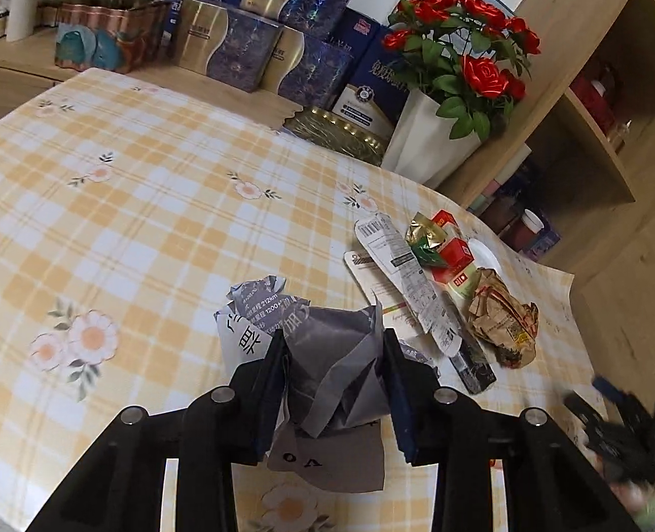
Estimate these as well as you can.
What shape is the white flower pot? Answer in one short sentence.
It is tapered, wider at the top than at the base.
Say the depth of the checked tablecloth at 132,234. Measure in cm. Round it.
23
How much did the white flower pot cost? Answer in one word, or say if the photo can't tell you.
Unknown
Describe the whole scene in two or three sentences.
A black two-jawed gripper holds a crumpled grey packet over a table with a checked, flowered covering. Beside it lies a small pile of used wrappers and packaging. Behind the table are boxes, a pot of red flowers and wooden shelving.
